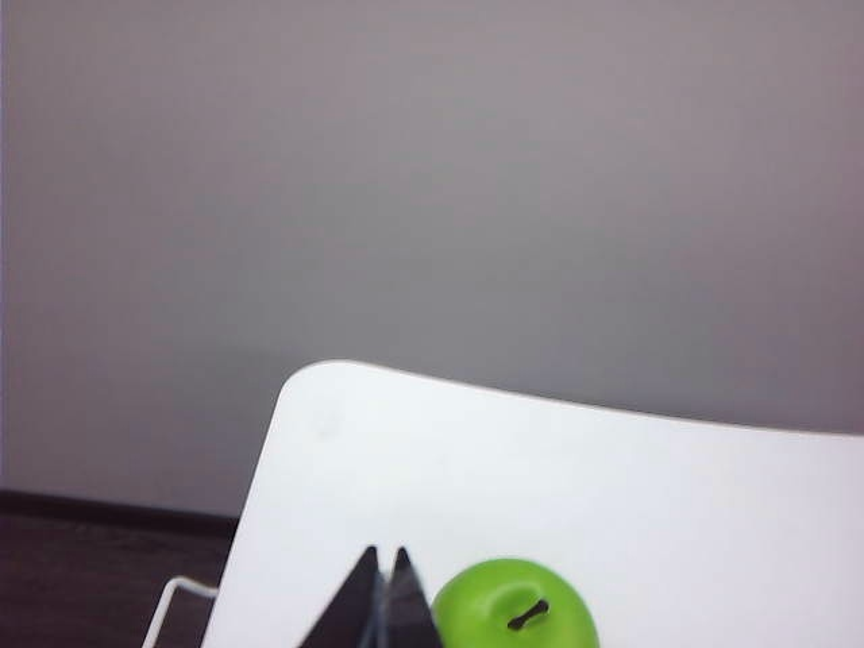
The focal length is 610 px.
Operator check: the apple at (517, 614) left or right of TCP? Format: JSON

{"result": "right"}

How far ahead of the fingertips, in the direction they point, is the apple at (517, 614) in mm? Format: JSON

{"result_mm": 108}

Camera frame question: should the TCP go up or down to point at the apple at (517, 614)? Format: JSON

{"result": "down"}

